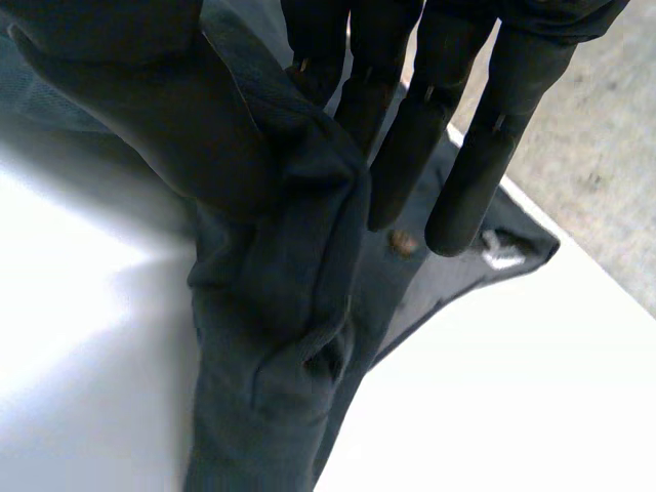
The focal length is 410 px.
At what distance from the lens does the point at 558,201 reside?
576mm

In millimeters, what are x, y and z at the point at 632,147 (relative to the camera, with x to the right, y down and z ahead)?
(395, -122, 512)

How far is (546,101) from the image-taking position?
1.846 ft

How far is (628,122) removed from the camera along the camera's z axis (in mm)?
509

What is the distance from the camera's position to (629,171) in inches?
20.36

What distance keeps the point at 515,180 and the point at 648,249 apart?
189 millimetres

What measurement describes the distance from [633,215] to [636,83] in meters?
0.166

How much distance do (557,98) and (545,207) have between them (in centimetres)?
15.1

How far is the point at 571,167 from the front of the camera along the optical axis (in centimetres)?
55.8

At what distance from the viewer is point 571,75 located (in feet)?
1.768

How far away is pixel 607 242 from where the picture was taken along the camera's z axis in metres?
0.546

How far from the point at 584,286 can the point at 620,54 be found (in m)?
0.299

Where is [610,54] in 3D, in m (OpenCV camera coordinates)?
(0.365, -0.240, 0.510)

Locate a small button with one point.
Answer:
(402,242)

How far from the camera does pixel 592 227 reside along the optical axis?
1.818ft
